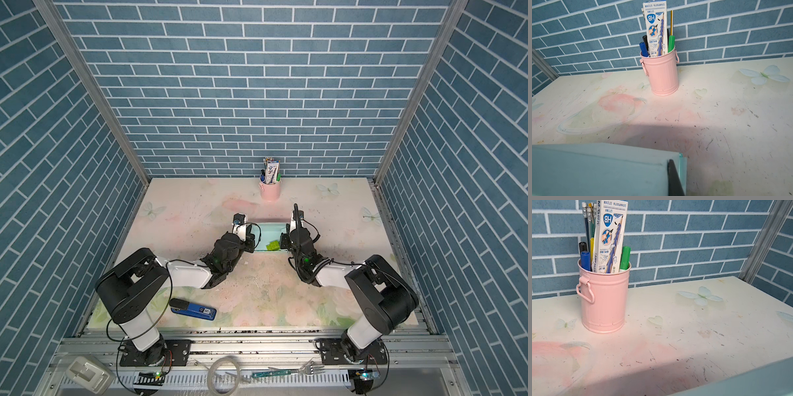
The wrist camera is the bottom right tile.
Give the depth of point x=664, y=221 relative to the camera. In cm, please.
Around 51.0 centimetres.

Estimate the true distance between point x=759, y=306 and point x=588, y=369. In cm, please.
The distance is about 49.7 centimetres.

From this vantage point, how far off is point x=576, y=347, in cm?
Around 29.1 centimetres.

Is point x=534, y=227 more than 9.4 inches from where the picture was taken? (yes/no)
yes

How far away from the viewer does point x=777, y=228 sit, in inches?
28.1 inches from the camera.

